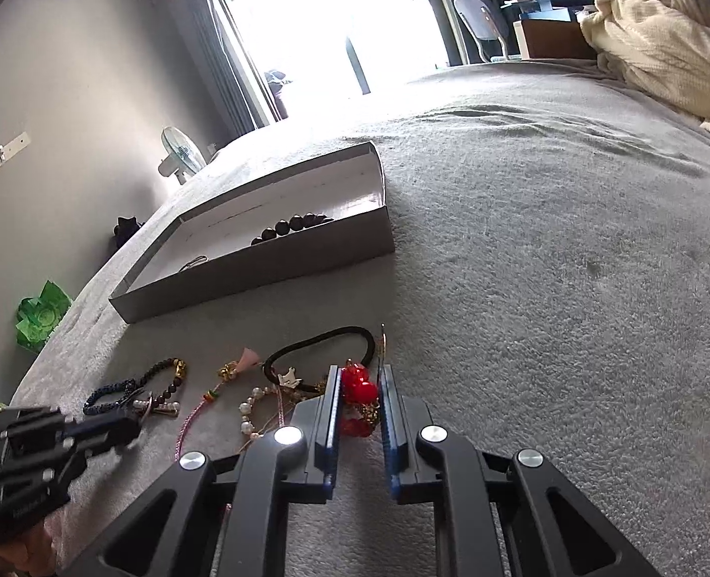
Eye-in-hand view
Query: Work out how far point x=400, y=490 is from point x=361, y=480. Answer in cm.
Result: 5.3 cm.
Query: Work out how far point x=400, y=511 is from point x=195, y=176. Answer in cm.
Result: 100.4 cm.
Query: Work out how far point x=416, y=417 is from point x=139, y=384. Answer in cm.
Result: 21.7 cm.
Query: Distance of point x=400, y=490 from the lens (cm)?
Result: 6.2 cm.
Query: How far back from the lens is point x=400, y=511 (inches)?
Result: 3.6 in.
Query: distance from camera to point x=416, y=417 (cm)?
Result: 8.6 cm.
